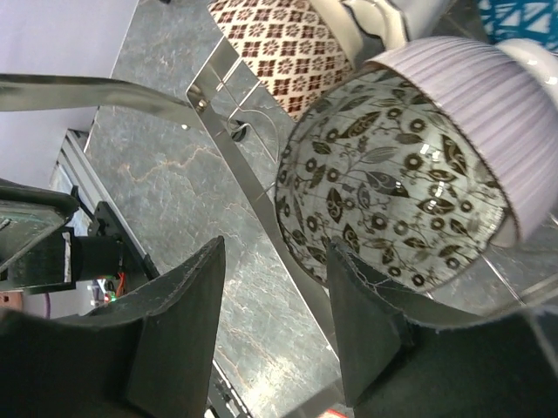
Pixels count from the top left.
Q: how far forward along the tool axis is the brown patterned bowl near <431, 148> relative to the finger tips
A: about 6.8 centimeters
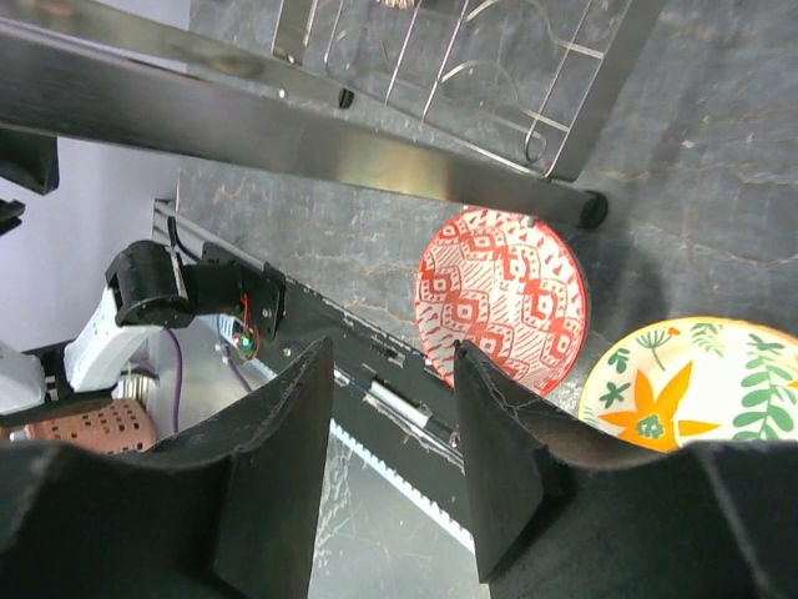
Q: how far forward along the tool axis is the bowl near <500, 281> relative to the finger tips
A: about 13.6 centimeters
